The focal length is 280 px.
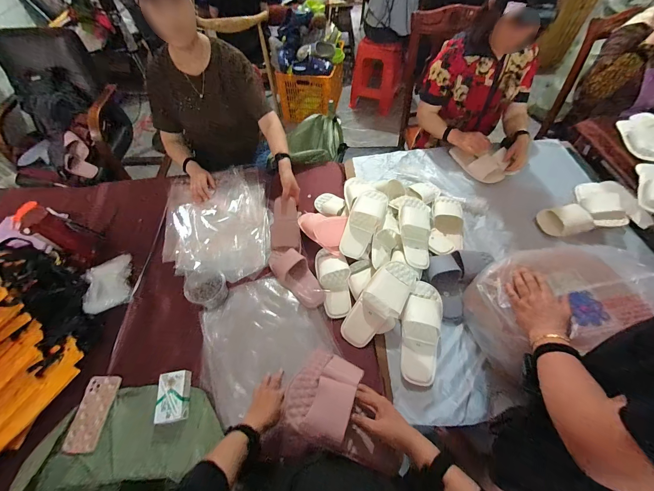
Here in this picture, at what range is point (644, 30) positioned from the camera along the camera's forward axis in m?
1.00

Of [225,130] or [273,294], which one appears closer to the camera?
[273,294]

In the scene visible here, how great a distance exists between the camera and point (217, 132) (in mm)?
1083

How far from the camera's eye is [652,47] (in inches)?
36.89

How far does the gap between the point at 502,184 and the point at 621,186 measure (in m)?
0.35

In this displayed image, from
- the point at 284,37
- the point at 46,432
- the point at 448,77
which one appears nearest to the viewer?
the point at 46,432

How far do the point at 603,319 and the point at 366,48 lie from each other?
6.977 ft

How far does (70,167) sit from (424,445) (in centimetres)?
186.6

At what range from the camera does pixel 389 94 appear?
2.09 meters

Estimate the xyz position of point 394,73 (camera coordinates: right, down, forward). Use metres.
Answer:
(0.490, -1.253, 2.006)

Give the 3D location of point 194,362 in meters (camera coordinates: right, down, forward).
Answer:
(-0.353, 0.310, 0.734)

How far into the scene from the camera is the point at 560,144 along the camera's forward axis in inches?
43.24

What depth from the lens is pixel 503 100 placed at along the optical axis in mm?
1022

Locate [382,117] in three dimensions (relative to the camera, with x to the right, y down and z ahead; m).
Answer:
(0.429, -0.984, 2.118)

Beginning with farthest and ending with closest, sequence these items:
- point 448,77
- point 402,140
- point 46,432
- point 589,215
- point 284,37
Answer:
point 284,37, point 402,140, point 448,77, point 589,215, point 46,432

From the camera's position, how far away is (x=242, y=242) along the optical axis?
0.92 metres

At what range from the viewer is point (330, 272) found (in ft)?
2.78

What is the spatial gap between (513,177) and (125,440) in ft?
4.57

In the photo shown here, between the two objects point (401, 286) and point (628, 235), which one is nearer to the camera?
point (401, 286)

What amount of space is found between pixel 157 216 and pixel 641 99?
6.481 ft

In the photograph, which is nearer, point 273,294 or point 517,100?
point 273,294

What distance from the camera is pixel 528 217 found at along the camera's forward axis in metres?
0.93

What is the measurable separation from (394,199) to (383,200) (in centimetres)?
10.4
